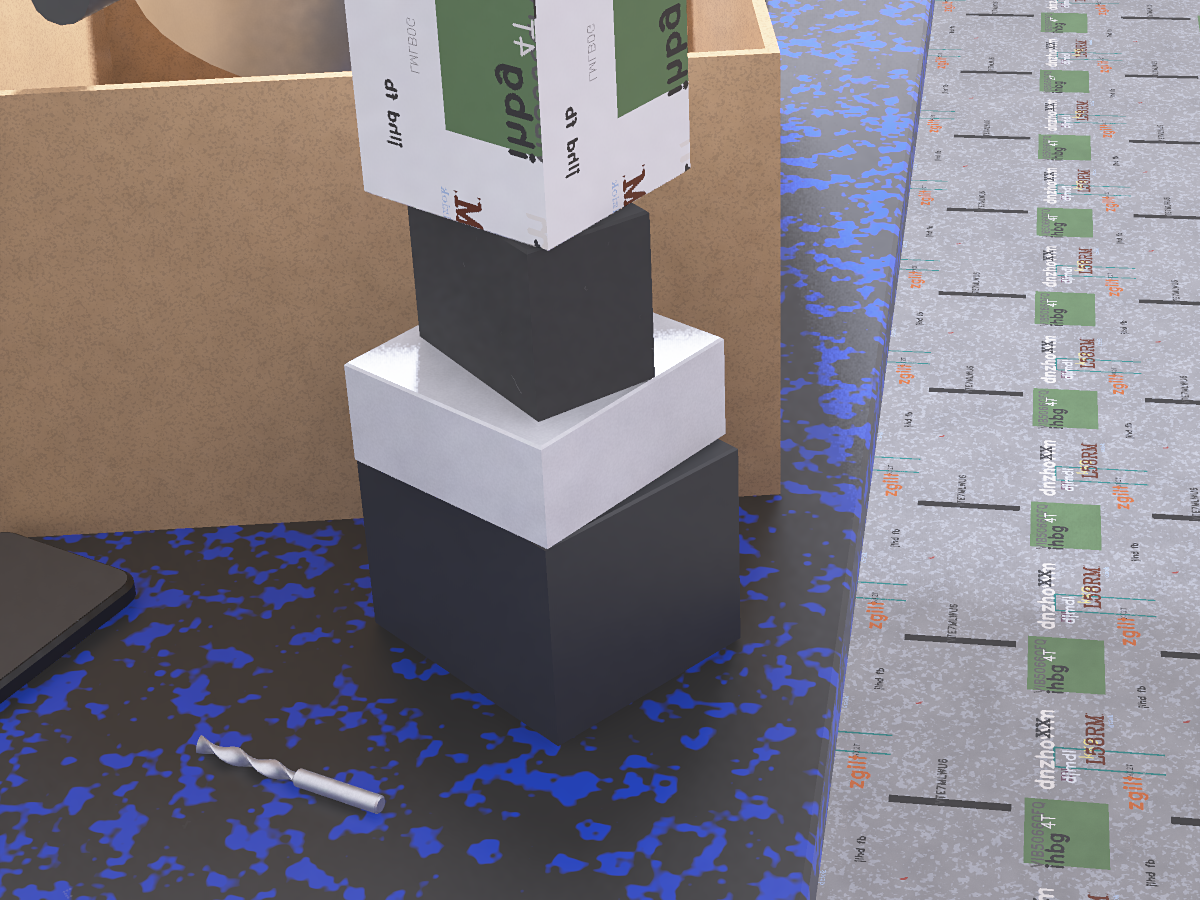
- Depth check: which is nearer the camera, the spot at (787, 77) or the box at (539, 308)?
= box at (539, 308)
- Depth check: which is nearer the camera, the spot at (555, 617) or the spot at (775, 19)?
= spot at (555, 617)
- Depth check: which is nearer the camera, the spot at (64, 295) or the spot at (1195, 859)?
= spot at (64, 295)
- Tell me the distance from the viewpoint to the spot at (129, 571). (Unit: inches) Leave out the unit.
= 31.5
